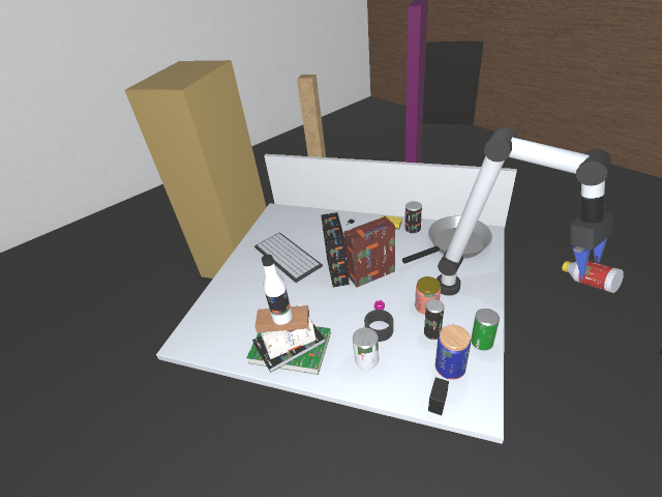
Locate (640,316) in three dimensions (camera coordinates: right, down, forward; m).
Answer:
(1.724, 0.377, 2.276)

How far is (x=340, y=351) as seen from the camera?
4.210ft

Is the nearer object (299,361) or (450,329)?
(450,329)

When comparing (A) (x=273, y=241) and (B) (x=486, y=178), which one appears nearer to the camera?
(B) (x=486, y=178)

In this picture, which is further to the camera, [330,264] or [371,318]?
[330,264]

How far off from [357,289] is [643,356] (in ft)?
5.461

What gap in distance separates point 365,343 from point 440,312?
239 mm

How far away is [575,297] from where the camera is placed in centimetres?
242.4

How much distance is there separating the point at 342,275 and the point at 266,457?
3.319 feet

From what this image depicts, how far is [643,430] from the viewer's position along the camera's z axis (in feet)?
5.941

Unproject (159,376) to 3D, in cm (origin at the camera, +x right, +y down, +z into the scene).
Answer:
(-95.6, 71.4, 228.5)

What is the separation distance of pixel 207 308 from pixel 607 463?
1771 millimetres

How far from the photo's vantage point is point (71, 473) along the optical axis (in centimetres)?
191.3

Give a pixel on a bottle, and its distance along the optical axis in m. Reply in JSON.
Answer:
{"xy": [275, 292], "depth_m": 1.107}

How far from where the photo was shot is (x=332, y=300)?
145.4 cm

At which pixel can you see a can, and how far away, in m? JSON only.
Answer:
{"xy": [433, 319], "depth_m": 1.218}

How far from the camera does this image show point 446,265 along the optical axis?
1.343 meters

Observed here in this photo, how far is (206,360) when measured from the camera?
130.7cm

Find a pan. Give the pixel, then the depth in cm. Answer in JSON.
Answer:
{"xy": [444, 236], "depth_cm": 166.1}

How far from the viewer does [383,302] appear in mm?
1400
